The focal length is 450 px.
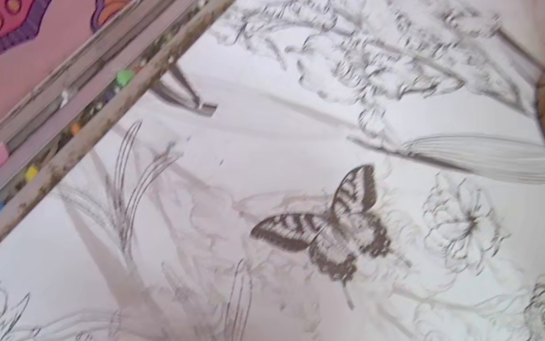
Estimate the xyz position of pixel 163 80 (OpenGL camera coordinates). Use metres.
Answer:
(-0.068, 0.049, -0.290)

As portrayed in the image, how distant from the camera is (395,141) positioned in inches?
11.97

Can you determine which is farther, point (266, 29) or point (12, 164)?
point (266, 29)

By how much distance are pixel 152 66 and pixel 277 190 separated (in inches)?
4.53

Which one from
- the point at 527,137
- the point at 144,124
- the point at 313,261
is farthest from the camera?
the point at 527,137

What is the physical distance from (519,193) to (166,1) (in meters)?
0.291

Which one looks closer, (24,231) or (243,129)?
(24,231)

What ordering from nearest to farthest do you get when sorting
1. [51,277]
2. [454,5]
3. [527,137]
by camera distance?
[51,277] → [527,137] → [454,5]

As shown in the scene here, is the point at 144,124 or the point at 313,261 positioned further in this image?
the point at 144,124

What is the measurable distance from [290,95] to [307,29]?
0.200 ft

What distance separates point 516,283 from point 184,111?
0.219m

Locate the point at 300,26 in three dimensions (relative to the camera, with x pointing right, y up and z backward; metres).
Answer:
(0.019, 0.092, -0.342)

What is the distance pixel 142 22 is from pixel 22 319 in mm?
238

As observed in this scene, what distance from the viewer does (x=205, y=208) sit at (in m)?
0.249

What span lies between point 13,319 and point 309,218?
15.8 centimetres

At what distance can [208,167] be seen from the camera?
0.263 metres

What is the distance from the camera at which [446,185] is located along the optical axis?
0.294 metres

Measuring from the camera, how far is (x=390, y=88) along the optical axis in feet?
1.079

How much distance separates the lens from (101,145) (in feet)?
0.840

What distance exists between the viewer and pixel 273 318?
0.224 m

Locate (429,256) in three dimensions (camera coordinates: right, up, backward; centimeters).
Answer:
(9.1, -4.8, -26.3)

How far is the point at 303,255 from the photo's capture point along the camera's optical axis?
0.246 metres

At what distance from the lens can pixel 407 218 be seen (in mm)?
274
